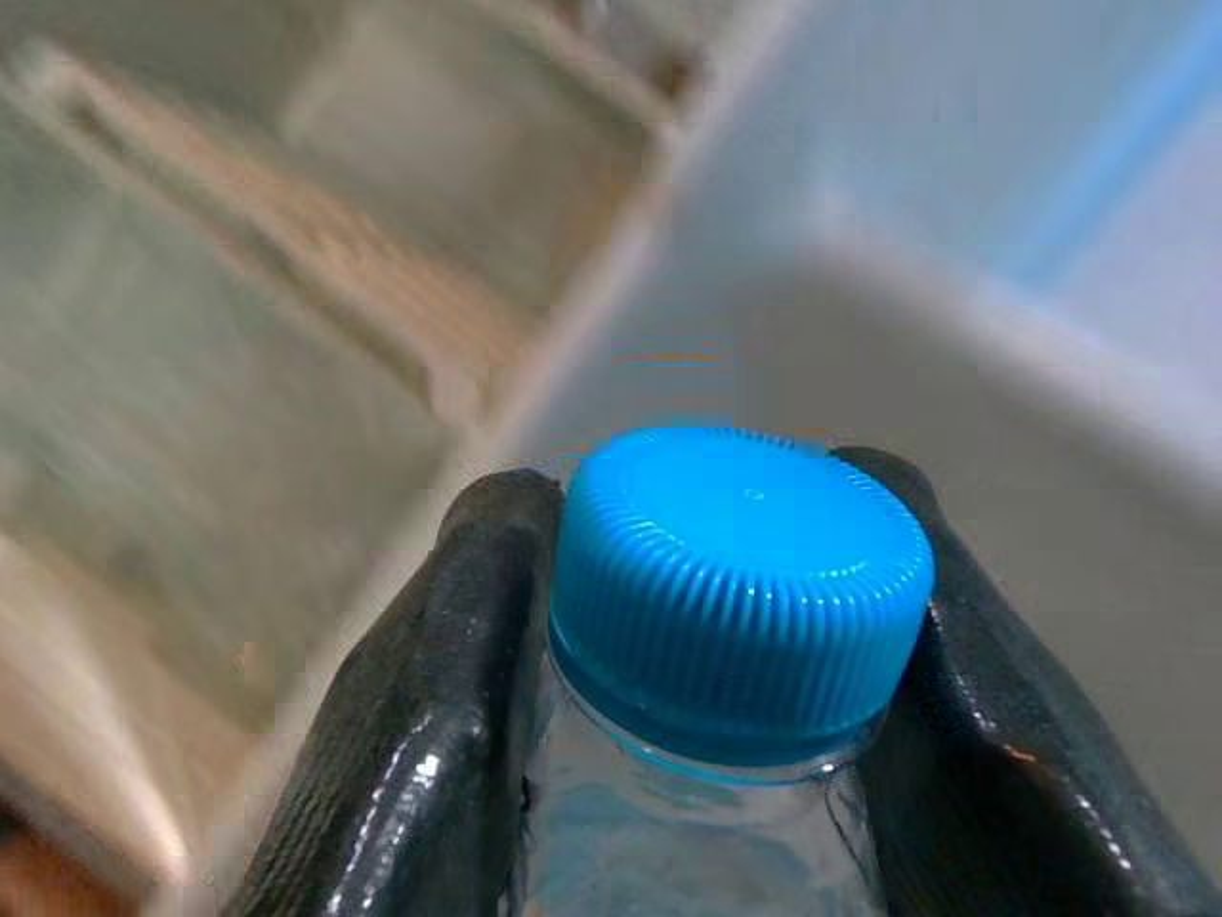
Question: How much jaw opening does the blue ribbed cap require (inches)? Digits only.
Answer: 1.2

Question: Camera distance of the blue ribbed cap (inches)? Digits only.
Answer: 2.2

